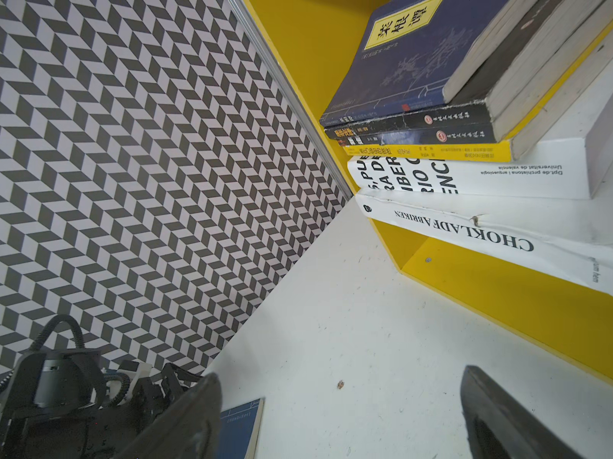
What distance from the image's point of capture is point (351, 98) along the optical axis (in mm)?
237

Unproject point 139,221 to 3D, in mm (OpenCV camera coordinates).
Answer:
(-334, -14, 521)

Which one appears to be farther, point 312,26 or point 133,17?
point 133,17

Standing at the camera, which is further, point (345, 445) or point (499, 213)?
point (345, 445)

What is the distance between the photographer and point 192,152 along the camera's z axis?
1.814ft

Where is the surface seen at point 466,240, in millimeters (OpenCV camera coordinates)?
(128, 8, 204)

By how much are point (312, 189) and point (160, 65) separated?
42.8 cm

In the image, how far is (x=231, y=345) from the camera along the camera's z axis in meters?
0.544

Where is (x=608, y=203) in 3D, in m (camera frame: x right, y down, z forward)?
(0.165, -0.013, 0.137)

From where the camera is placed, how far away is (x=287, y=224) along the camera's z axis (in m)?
0.714

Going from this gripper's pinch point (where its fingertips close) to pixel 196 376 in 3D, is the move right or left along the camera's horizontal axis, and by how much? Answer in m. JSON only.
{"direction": "left", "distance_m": 0.203}

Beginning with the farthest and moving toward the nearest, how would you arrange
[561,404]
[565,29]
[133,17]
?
[133,17] > [561,404] > [565,29]

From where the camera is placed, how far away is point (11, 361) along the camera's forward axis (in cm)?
45.6

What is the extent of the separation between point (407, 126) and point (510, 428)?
0.173 metres

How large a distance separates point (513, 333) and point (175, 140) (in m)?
0.620

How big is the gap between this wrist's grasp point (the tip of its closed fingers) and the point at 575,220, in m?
0.167

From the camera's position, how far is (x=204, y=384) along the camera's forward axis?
0.087m

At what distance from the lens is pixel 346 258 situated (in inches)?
21.21

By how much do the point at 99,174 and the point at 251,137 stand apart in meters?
0.307

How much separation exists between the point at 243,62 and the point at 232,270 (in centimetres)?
45.2

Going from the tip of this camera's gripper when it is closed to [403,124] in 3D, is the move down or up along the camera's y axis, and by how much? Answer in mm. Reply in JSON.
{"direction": "up", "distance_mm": 124}

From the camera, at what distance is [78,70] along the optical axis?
440 millimetres

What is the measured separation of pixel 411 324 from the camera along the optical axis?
0.353 m

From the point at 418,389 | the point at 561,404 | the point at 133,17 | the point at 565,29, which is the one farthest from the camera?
the point at 133,17

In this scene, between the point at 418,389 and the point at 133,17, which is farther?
the point at 133,17

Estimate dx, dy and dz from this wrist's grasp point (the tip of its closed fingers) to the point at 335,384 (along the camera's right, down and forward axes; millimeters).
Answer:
(39, 149, 260)

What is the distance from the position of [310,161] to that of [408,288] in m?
0.447
